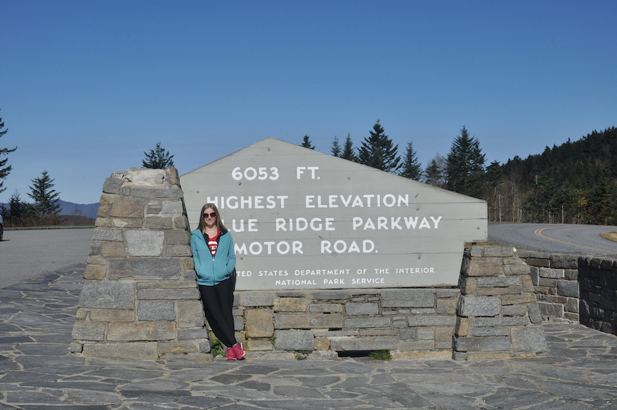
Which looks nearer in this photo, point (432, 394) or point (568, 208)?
point (432, 394)

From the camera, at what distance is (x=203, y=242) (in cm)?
578

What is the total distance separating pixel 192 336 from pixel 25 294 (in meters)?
5.71

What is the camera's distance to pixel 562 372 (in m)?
5.55

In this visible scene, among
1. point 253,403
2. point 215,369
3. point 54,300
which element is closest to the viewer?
point 253,403

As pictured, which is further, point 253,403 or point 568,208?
point 568,208

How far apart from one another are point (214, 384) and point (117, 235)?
191cm

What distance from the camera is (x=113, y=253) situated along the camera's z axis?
571cm

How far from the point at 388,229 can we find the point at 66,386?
11.7 feet

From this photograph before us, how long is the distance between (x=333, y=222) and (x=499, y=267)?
1917mm

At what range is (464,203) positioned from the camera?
6211mm

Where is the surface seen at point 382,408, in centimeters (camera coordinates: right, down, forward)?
(59, 161, 439)

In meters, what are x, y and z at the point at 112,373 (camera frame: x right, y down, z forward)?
(-1.78, 1.53, 5.04)

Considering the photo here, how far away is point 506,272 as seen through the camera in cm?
620

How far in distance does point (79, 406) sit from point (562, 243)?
78.1 feet

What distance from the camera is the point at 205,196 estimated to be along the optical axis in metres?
6.15

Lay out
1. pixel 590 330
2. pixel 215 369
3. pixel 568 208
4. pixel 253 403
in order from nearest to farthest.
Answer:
1. pixel 253 403
2. pixel 215 369
3. pixel 590 330
4. pixel 568 208

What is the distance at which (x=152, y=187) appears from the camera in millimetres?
5832

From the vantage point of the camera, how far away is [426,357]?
6195 millimetres

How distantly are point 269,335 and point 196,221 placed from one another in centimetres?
149

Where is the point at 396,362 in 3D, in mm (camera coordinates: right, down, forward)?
(956, 1714, 6043)

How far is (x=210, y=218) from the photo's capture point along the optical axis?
5.86 m
